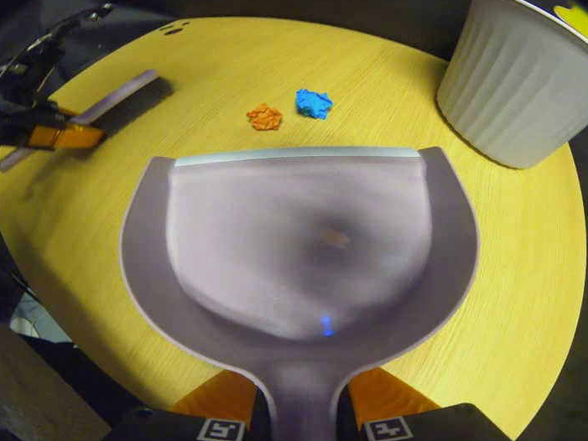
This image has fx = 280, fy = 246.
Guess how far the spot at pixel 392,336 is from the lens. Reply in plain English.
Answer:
11.7 centimeters.
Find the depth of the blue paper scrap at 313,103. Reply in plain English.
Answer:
27.9 centimeters.
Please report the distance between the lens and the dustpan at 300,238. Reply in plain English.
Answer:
Approximately 16.5 centimeters.
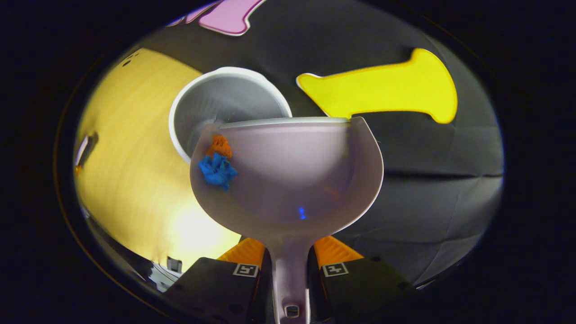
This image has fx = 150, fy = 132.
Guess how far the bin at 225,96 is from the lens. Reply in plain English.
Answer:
24.2 centimeters.
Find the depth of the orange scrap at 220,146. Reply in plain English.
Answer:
16.1 centimeters.
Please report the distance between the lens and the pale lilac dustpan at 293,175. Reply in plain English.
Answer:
Approximately 16.5 centimeters.
